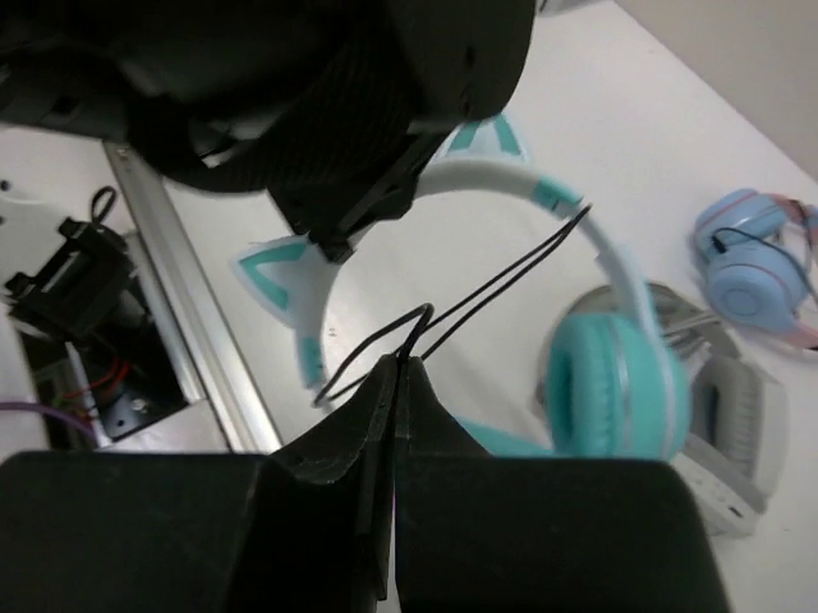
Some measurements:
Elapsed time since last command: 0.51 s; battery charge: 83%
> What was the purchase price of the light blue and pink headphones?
The purchase price cannot be determined from the photograph.
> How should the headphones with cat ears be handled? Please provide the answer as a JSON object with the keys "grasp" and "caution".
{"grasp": "Hold the headband gently and lift it slowly.", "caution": "Avoid bending the ears or forcing the headband apart."}
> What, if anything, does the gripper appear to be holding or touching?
The gripper appears to be pinching a thin black cord between its fingers.
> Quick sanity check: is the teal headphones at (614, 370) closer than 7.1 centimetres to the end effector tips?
No.
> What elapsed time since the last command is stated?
The stated elapsed time since the last command is 0.51 s.
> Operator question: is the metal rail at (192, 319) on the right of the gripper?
No.
